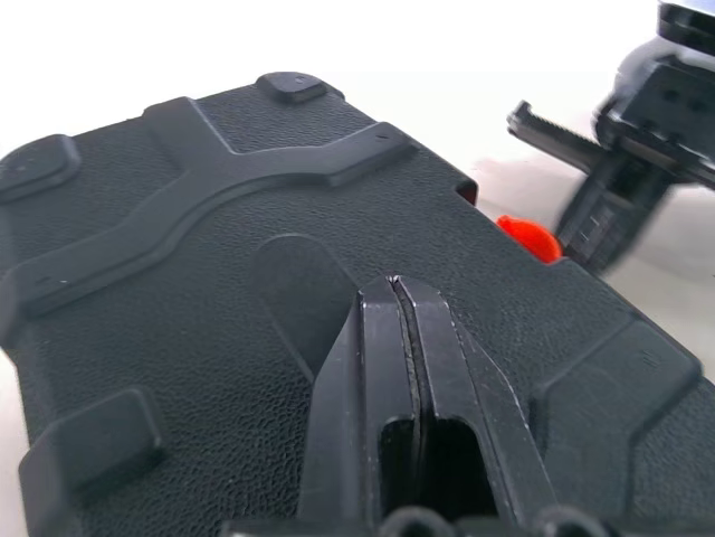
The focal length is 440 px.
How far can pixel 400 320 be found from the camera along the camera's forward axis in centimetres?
7.3

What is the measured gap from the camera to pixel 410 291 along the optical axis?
0.083m

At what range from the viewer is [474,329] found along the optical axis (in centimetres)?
10.9

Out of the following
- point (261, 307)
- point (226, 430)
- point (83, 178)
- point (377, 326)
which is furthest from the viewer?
point (83, 178)

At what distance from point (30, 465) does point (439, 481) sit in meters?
0.085

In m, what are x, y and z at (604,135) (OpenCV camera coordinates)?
(0.095, -0.052, 0.171)

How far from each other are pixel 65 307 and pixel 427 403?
97 millimetres

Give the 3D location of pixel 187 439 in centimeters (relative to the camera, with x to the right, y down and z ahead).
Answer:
(-3.5, 3.5, 9.0)

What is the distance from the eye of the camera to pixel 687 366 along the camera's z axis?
107mm

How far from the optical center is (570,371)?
0.104m

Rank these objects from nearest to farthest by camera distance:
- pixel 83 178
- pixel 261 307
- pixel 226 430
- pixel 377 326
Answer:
1. pixel 377 326
2. pixel 226 430
3. pixel 261 307
4. pixel 83 178

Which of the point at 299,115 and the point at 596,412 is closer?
the point at 596,412

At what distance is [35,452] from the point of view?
9.1cm

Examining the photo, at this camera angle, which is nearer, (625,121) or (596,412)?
(596,412)

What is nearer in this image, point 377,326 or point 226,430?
point 377,326

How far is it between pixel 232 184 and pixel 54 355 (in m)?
0.069

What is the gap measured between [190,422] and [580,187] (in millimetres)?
161

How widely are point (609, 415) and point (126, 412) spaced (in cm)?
10.4

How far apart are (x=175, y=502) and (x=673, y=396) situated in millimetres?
110

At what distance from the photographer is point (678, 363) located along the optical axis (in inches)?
4.23

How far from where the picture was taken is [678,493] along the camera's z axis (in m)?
0.091

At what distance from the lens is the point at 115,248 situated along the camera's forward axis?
0.119 m

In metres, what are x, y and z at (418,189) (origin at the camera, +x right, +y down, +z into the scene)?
(0.019, -0.026, 0.147)
